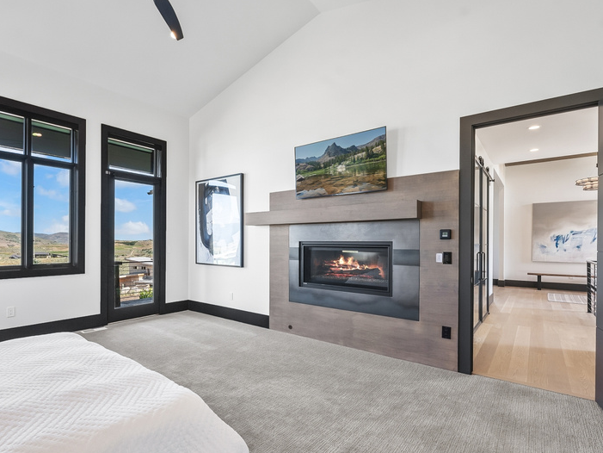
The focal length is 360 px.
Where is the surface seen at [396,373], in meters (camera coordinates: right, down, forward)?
(0.83, 1.34, 3.29)

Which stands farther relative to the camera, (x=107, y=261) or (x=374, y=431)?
(x=107, y=261)

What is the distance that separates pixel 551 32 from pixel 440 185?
4.56 ft

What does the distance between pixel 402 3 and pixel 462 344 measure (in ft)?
11.1

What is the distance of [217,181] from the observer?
5393 millimetres

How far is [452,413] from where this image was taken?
2.55 meters

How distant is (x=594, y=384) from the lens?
306cm

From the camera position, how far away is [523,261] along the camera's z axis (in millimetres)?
9454

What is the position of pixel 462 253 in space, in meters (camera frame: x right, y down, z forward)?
(1.44, 0.26, 3.49)

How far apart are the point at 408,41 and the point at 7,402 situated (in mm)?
4263

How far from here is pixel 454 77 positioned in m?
3.65

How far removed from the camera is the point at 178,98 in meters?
5.27

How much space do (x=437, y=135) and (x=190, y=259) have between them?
3.99 metres

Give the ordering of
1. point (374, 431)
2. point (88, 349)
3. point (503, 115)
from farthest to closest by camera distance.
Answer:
point (503, 115) > point (374, 431) > point (88, 349)

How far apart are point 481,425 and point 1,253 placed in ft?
15.8

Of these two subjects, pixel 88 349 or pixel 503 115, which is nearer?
pixel 88 349

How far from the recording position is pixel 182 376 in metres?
2.92

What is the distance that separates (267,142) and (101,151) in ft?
7.28

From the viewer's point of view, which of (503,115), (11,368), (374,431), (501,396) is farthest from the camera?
(503,115)

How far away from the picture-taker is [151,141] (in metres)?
5.19

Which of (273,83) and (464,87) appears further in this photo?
(273,83)

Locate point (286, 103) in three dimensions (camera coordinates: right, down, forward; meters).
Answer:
(-0.23, -1.57, 4.74)

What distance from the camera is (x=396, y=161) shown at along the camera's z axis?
3.90 meters
